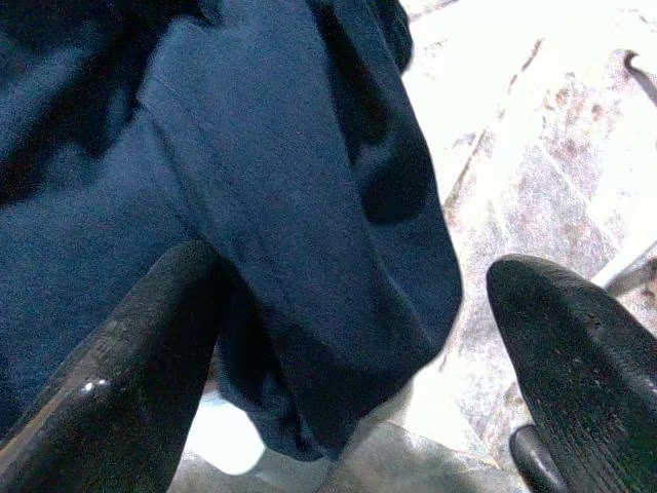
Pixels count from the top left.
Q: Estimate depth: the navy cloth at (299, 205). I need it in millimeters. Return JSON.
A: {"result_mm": 90}
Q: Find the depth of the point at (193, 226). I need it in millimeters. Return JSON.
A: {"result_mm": 90}
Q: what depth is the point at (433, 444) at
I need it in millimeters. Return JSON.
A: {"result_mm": 597}
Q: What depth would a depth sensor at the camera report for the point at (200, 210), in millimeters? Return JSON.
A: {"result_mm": 87}
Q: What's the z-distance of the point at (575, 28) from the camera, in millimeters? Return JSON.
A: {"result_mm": 931}
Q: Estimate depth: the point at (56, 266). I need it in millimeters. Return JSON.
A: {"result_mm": 94}
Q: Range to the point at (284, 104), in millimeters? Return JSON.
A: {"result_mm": 94}
